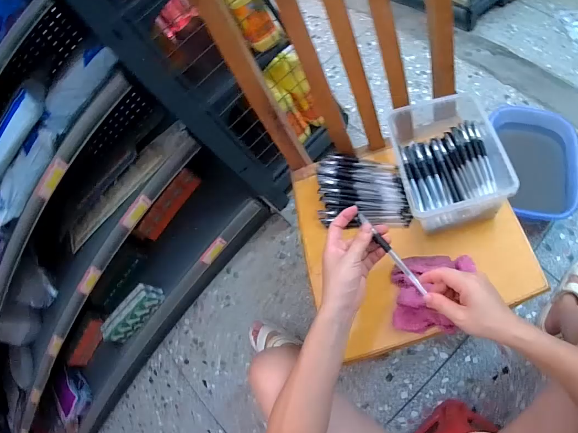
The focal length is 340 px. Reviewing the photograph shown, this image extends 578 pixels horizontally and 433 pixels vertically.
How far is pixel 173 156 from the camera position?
74.8 cm

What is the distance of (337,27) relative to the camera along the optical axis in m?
0.417

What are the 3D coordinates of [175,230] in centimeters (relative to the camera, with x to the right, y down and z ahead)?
(-38.7, 4.5, 109.6)

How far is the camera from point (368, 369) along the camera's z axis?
2.685 feet

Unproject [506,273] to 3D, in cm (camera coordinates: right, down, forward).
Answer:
(32.8, 9.1, 43.7)

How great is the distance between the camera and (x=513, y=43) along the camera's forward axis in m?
0.981

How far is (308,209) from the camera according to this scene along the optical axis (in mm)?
611

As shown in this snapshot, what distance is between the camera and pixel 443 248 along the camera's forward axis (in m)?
0.514

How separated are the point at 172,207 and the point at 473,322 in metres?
0.920

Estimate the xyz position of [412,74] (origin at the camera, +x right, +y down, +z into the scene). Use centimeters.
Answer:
(42.8, -53.0, 110.9)

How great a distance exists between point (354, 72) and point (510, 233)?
357 mm

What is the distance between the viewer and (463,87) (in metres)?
0.999

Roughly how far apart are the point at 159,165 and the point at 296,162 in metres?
0.343

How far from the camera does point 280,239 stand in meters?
1.047

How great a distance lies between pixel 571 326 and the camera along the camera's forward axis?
0.430m

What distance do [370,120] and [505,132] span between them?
0.609 metres

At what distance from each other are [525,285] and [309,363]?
1.123 ft
